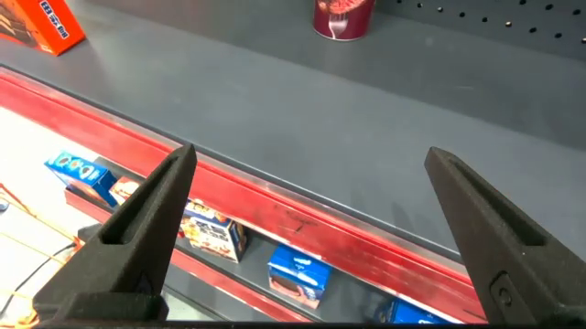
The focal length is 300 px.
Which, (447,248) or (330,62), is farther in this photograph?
(330,62)

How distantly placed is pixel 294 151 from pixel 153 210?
163mm

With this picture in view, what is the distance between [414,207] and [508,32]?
0.917 ft

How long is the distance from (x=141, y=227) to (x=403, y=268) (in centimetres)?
18.2

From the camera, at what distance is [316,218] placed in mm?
214

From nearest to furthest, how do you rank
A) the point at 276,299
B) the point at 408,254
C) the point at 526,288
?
1. the point at 526,288
2. the point at 408,254
3. the point at 276,299

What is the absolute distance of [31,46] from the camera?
11.75 inches

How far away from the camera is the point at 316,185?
0.736ft

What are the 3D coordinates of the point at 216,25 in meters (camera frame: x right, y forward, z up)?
(-0.087, 0.348, 0.162)

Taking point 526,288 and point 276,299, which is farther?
point 276,299

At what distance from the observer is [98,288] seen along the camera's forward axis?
2.52 inches

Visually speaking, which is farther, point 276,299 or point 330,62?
point 276,299

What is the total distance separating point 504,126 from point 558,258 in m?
0.241

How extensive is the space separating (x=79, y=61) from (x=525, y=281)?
36.9 centimetres

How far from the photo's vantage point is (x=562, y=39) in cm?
34.1

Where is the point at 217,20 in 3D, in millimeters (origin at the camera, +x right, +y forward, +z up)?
(-87, 354, 171)

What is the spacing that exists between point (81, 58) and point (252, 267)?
0.391m

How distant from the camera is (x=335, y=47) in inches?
13.02

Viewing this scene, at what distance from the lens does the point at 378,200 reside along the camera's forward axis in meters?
0.222

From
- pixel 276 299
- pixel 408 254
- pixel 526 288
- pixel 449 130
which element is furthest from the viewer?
pixel 276 299

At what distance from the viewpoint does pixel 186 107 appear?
26.4cm

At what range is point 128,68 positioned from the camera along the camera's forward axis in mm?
292

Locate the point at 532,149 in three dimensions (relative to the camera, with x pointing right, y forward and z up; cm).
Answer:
(20.4, 25.7, 1.4)
